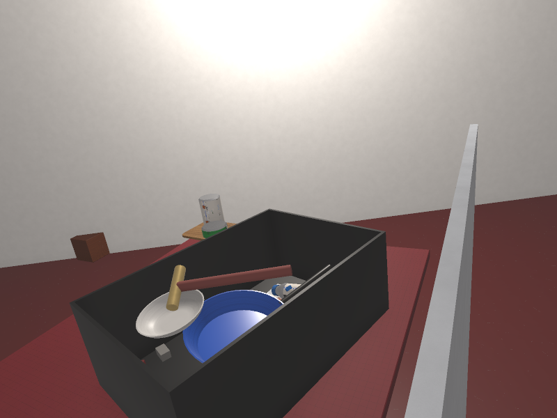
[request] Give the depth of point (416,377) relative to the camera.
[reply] 255 millimeters.
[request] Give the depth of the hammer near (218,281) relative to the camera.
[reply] 855 millimeters.
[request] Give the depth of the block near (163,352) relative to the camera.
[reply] 903 millimeters.
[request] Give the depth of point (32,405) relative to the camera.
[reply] 829 millimeters.
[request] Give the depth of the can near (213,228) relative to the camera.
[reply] 1217 millimeters.
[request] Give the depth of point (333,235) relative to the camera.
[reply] 1020 millimeters.
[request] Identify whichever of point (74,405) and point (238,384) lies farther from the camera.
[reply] Point (74,405).
